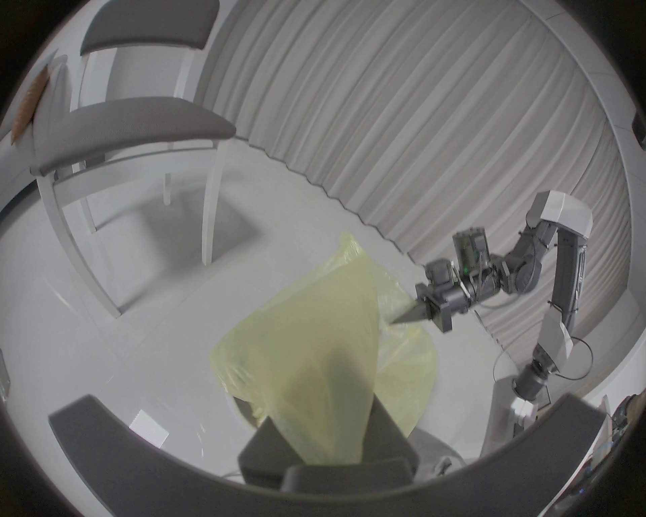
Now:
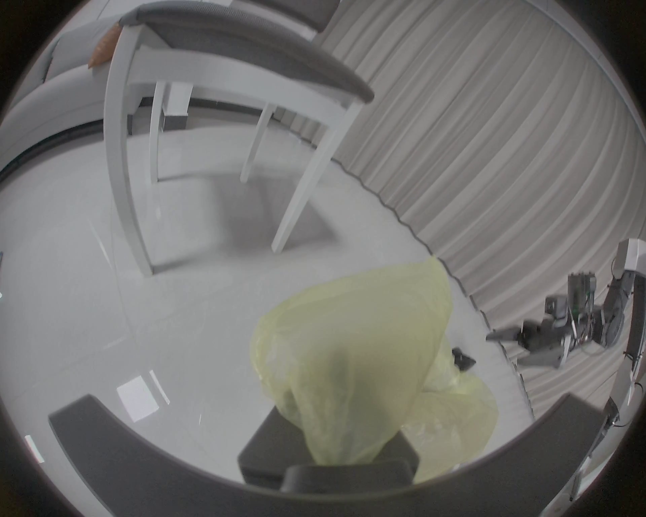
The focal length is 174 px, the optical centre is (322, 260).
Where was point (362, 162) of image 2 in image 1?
[284, 145]
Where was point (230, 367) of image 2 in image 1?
[195, 361]
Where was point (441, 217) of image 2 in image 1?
[365, 185]
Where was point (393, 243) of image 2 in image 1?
[320, 221]
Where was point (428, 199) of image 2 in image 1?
[351, 171]
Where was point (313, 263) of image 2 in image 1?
[241, 263]
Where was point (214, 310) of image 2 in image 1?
[172, 324]
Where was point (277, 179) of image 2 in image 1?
[198, 189]
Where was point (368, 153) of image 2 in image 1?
[288, 136]
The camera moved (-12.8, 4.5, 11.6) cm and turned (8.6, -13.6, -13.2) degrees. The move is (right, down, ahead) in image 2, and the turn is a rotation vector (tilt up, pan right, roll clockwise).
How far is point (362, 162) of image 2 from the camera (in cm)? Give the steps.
Same point in image 1: (284, 145)
Lens distortion: too large to triangulate
Estimated depth ≈ 131.4 cm
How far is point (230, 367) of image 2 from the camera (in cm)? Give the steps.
Same point in image 1: (195, 361)
Lens distortion: too large to triangulate
Estimated depth ≈ 26.9 cm
